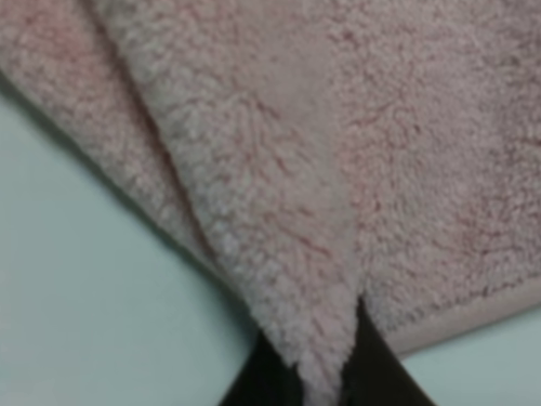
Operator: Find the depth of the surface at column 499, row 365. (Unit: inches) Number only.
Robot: 5.1
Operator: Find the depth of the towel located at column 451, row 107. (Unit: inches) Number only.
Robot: 4.5
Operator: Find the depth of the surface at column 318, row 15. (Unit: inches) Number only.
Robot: 4.4
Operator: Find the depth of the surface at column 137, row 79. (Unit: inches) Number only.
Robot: 4.1
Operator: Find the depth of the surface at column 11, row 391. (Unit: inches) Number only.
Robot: 4.7
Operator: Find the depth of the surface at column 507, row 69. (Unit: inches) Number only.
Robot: 4.5
